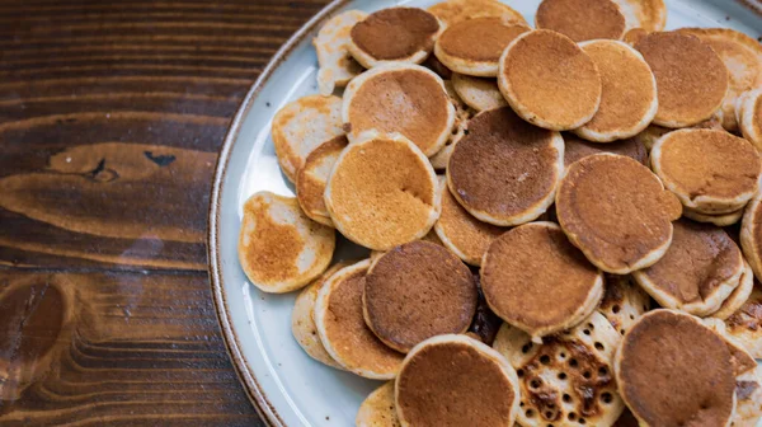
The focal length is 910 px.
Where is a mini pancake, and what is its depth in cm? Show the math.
Pixel: (539, 280)
Edges: (487, 250), (594, 309)
Span in the image = sqrt((594 - 487)**2 + (309 - 250)**2) = 122 px
True span ~ 5.1 cm
Distance from the camera = focal length * true span / span in the image = 910 * 5.1 / 122 = 38.0 cm
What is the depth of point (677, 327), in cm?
36.7
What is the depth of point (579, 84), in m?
0.406
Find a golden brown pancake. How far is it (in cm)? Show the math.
Pixel: (616, 212)
Edges: (568, 168), (662, 254)
Span in the image = sqrt((662 - 568)**2 + (254 - 168)**2) = 127 px
True span ~ 5.4 cm
Distance from the camera = focal length * true span / span in the image = 910 * 5.4 / 127 = 38.7 cm
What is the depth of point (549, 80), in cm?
40.7
